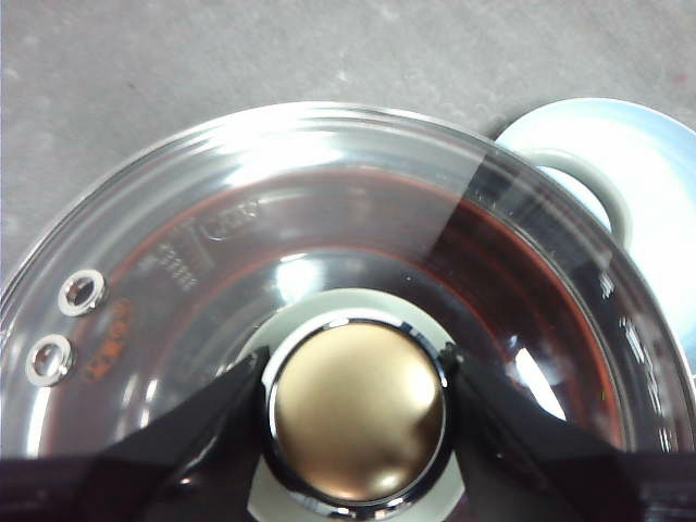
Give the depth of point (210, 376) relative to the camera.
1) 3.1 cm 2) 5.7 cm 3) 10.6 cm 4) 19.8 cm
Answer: 4)
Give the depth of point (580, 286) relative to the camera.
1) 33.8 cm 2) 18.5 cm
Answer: 2)
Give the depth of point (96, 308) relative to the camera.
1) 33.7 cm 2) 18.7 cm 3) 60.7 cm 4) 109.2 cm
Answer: 2)
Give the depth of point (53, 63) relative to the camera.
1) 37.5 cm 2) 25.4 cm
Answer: 1)
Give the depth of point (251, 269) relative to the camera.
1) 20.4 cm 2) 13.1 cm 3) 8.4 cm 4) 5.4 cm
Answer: 1)
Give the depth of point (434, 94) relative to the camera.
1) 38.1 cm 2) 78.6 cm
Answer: 1)
